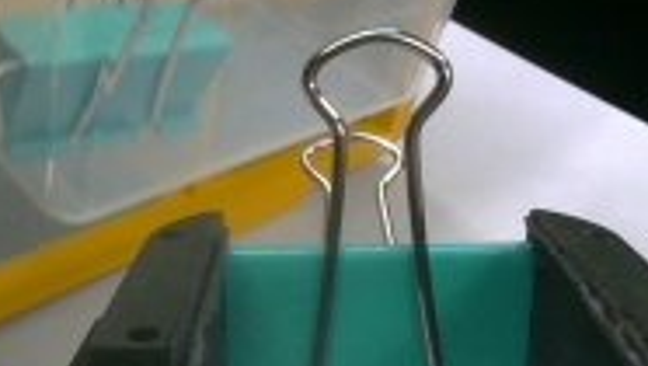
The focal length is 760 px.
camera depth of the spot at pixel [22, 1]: 4.9 inches
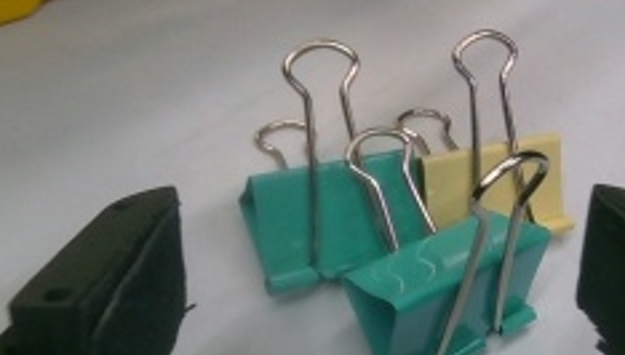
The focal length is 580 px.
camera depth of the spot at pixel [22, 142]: 6.0 inches
